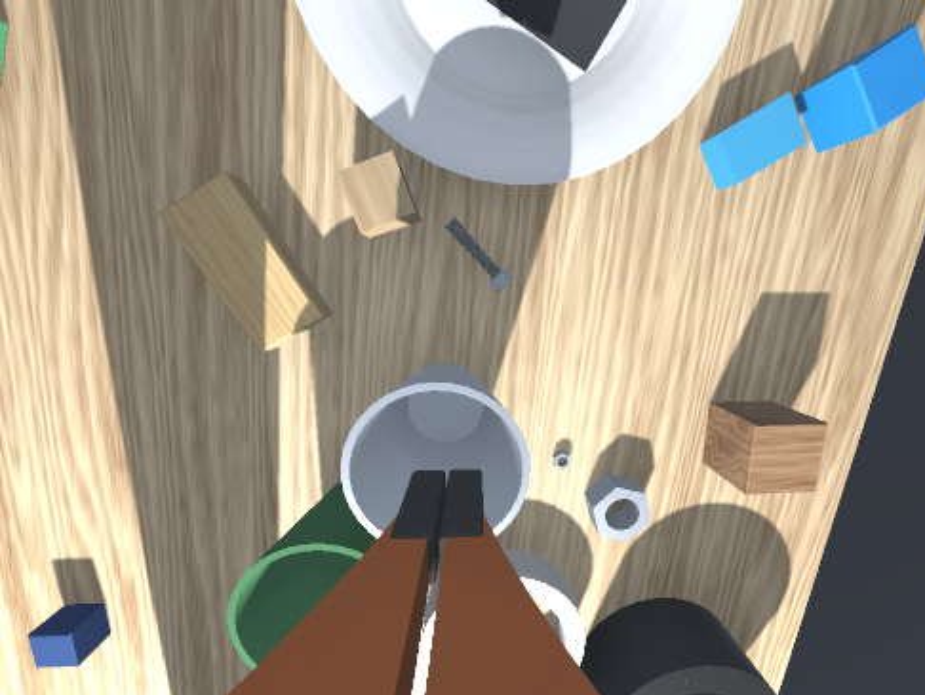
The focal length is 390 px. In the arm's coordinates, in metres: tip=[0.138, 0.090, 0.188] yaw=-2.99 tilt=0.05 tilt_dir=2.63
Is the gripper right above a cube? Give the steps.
Cube: pixel (379, 197)
Spot straight below the gripper: (454, 397)
Offset right in the picture ≈ -0.030 m
Offset up in the picture ≈ 0.102 m
Picture right, in the arm's axes = (cos(yaw), sin(yaw)) = (cos(-2.99), sin(-2.99)) = (-0.989, -0.151)
Picture up, in the arm's axes = (-sin(yaw), cos(yaw)) = (0.151, -0.989)
Move = offset right × picture right + offset up × picture up = -0.030 × (-0.989, -0.151) + 0.102 × (0.151, -0.989) = (0.045, -0.096) m
New position = tip + move = (0.138, 0.090) + (0.045, -0.096) = (0.183, -0.006) m
Length of the move = √(0.045² + (-0.096)²) = 0.106 m
Lined up (within 0.02 m)? 0.106 ≥ 0.02, so no
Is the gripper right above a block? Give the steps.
Block: pixel (246, 261)
Spot straight below the gripper: (454, 397)
Offset right in the picture ≈ -0.096 m
Offset up in the picture ≈ 0.075 m
Picture right, in the arm's axes = (cos(yaw), sin(yaw)) = (cos(-2.99), sin(-2.99)) = (-0.989, -0.151)
Picture up, in the arm's axes = (-sin(yaw), cos(yaw)) = (0.151, -0.989)
Move = offset right × picture right + offset up × picture up = -0.096 × (-0.989, -0.151) + 0.075 × (0.151, -0.989) = (0.106, -0.060) m
New position = tip + move = (0.138, 0.090) + (0.106, -0.060) = (0.244, 0.030) m
Length of the move = √(0.106² + (-0.060)²) = 0.122 m
Lined up (within 0.02 m)? 0.122 ≥ 0.02, so no
